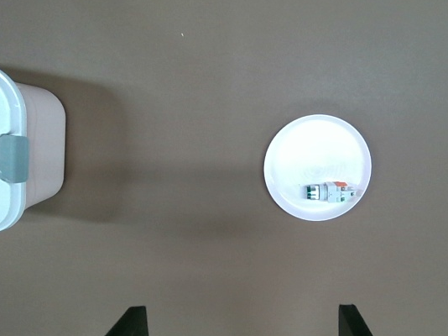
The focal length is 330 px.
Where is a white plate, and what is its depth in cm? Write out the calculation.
Position in the image: (319, 149)
Opposite edges: (293, 215), (341, 120)
Size in pixels = √((341 − 293)² + (215 − 120)²) = 106 px
Actual size ≈ 18.5 cm
Depth = focal length × actual size ÷ size in pixels = 330 × 18.5 ÷ 106 = 57.6 cm
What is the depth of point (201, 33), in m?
0.539
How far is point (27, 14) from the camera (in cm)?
54.2
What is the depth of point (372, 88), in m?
0.549
